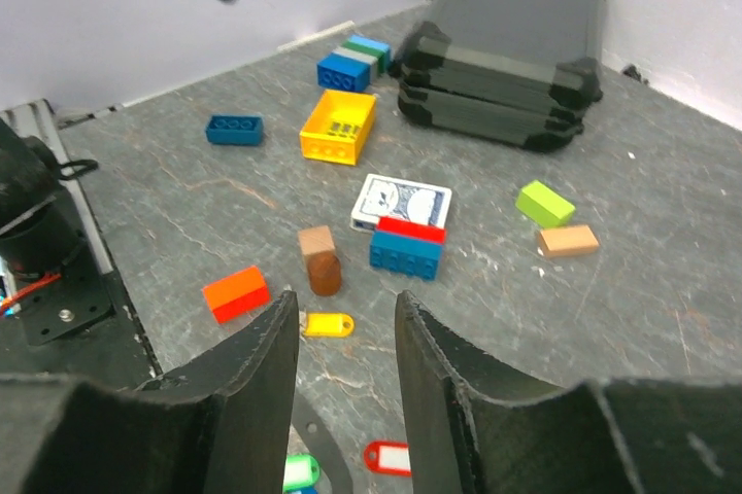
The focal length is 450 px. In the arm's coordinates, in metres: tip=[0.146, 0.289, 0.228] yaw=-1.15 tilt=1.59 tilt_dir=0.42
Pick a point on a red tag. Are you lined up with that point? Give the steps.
Red tag: pixel (384, 453)
Spot straight below the gripper: (356, 469)
Error right in the picture ~ 0.020 m
Error up in the picture ~ 0.010 m
Picture right, in the arm's axes = (cos(yaw), sin(yaw)) = (cos(-1.15), sin(-1.15)) = (0.408, -0.913)
Picture up, in the arm's axes = (-sin(yaw), cos(yaw)) = (0.913, 0.408)
Move = error right * picture right + error up * picture up = 0.020 * (0.408, -0.913) + 0.010 * (0.913, 0.408) = (0.017, -0.014) m
New position = tip + move = (0.146, 0.289) + (0.017, -0.014) = (0.163, 0.275) m
Distance to move = sqrt(0.017**2 + (-0.014)**2) = 0.022 m
Lined up (within 0.02 m)? 0.022 >= 0.02, so no
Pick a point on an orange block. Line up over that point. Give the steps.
Orange block: pixel (236, 293)
Spot straight below the gripper: (356, 469)
Error right in the picture ~ -0.101 m
Error up in the picture ~ 0.133 m
Picture right, in the arm's axes = (cos(yaw), sin(yaw)) = (cos(-1.15), sin(-1.15)) = (0.408, -0.913)
Picture up, in the arm's axes = (-sin(yaw), cos(yaw)) = (0.913, 0.408)
Move = error right * picture right + error up * picture up = -0.101 * (0.408, -0.913) + 0.133 * (0.913, 0.408) = (0.080, 0.146) m
New position = tip + move = (0.146, 0.289) + (0.080, 0.146) = (0.226, 0.435) m
Distance to move = sqrt(0.080**2 + 0.146**2) = 0.166 m
Lined up before the move (within 0.02 m)? 0.166 >= 0.02, so no
